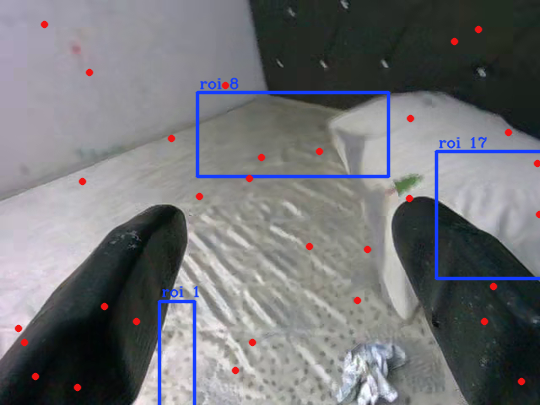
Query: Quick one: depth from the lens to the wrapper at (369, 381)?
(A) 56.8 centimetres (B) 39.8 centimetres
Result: (B) 39.8 centimetres
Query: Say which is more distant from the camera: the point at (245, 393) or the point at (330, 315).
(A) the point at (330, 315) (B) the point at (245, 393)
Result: (A) the point at (330, 315)
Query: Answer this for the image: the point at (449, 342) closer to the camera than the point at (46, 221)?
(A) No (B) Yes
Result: (B) Yes
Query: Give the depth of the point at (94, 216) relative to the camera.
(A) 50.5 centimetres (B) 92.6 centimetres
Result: (B) 92.6 centimetres
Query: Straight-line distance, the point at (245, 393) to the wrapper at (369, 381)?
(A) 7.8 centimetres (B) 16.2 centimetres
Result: (B) 16.2 centimetres
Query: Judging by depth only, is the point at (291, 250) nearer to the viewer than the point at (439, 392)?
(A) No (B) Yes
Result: (A) No
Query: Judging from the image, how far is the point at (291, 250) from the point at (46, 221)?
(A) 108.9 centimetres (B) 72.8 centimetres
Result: (B) 72.8 centimetres
